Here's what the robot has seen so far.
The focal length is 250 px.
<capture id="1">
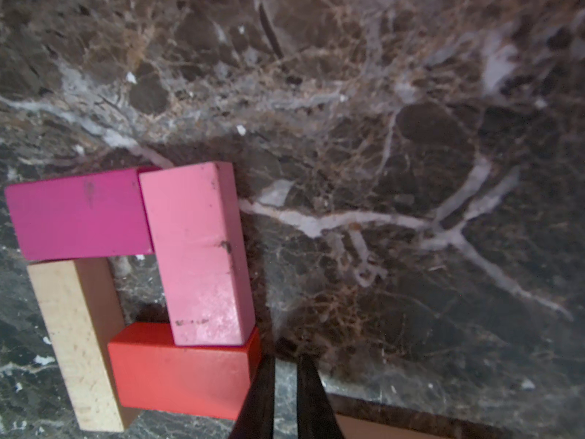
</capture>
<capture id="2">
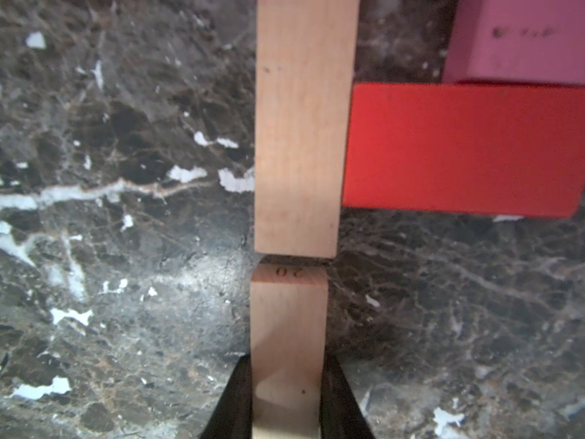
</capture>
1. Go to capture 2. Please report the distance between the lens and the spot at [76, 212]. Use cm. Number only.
8.9
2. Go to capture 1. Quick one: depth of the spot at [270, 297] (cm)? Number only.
9.8
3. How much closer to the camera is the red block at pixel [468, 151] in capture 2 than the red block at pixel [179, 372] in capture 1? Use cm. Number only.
2.7
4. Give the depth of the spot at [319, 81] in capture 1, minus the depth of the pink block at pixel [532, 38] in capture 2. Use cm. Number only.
2.2
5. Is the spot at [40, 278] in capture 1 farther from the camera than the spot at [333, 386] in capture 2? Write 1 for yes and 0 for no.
1
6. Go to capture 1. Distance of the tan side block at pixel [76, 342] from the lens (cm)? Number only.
9.9
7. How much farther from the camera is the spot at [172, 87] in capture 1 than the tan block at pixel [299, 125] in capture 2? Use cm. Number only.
2.4
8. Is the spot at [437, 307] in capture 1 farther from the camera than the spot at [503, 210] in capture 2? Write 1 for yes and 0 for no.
1
